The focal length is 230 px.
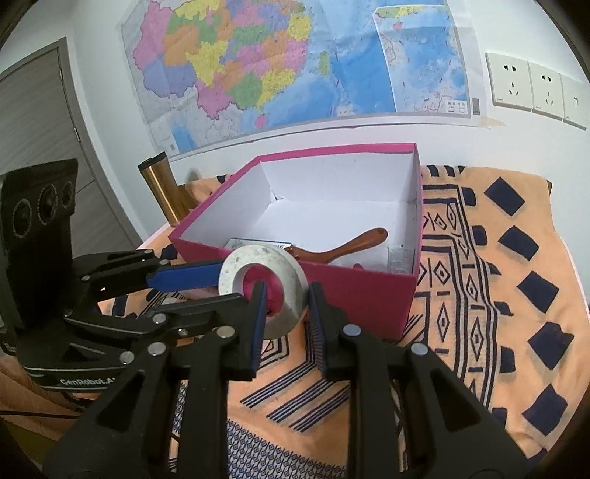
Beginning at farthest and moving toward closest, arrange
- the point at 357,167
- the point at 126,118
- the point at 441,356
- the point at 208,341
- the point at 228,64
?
the point at 126,118 > the point at 228,64 > the point at 357,167 > the point at 441,356 > the point at 208,341

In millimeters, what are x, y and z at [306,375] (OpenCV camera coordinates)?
(20, 139, 187)

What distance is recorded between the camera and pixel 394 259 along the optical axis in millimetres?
253

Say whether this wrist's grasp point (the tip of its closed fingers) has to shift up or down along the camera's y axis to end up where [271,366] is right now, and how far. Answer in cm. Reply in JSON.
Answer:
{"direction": "down", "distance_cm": 10.2}

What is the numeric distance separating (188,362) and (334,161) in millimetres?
351

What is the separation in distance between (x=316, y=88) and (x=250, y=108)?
0.520 ft

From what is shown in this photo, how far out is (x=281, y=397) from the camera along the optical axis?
174mm

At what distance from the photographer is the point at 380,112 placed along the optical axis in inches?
12.50

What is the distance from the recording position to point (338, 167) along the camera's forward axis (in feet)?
1.177

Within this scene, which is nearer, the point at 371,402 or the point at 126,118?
the point at 371,402

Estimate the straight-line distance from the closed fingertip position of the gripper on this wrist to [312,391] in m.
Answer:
0.121

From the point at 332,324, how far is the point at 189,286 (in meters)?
0.104

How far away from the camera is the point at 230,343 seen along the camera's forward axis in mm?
72

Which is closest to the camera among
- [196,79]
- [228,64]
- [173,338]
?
[173,338]

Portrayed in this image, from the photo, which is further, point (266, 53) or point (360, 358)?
point (266, 53)

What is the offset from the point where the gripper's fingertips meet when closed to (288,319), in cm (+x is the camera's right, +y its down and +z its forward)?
(0.0, 1.2, -1.0)

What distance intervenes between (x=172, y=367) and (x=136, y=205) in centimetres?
141.6

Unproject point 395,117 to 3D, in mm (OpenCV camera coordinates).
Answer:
(180, -188, 309)

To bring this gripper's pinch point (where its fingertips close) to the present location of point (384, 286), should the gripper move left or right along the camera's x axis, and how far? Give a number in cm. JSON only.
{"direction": "right", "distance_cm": 6.6}

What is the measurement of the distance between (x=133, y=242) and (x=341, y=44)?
1577 millimetres

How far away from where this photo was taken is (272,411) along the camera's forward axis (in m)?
0.162

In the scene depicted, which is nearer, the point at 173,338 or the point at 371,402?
the point at 371,402

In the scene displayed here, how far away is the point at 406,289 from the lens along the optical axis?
0.134 meters

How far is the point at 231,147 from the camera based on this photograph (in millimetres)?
530

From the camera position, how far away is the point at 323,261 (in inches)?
11.39

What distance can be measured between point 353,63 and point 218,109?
0.333m

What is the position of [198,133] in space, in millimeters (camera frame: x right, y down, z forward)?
(-243, -271, 554)
